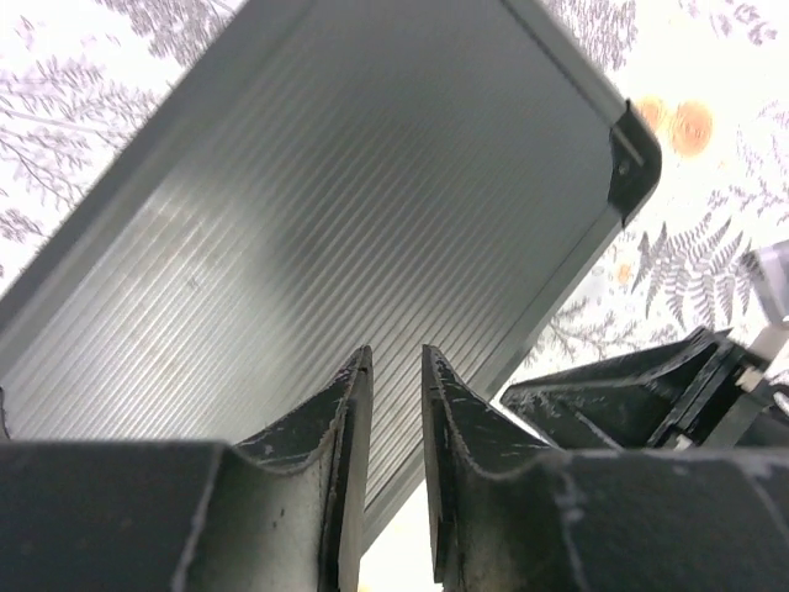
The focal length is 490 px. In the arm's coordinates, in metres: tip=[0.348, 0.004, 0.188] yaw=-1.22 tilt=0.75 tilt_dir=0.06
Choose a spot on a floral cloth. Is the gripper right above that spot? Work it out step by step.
Floral cloth: pixel (89, 67)
Spot straight below the gripper: (353, 314)
Gap right in the image ≈ -0.128 m
Gap up in the image ≈ 0.128 m
Image right, in the arm's axes = (cos(yaw), sin(yaw)) = (cos(-1.22), sin(-1.22)) = (0.344, -0.939)
Image up, in the arm's axes = (-sin(yaw), cos(yaw)) = (0.939, 0.344)
Move = gap right * image right + gap up * image up = -0.128 * (0.344, -0.939) + 0.128 * (0.939, 0.344) = (0.076, 0.164) m
Goal = tip + move = (0.348, 0.004) + (0.076, 0.164) = (0.424, 0.168) m
Length of the move = sqrt(0.076^2 + 0.164^2) = 0.181 m
Lined up (within 0.02 m)? 0.181 >= 0.02, so no
